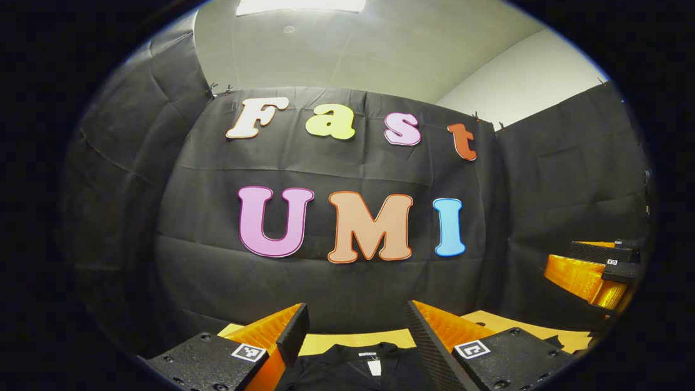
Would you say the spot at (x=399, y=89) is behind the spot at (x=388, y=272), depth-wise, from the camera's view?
Yep.
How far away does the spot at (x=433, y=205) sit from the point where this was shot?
Approximately 0.774 meters.
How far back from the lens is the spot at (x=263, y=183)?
Roughly 0.727 meters.
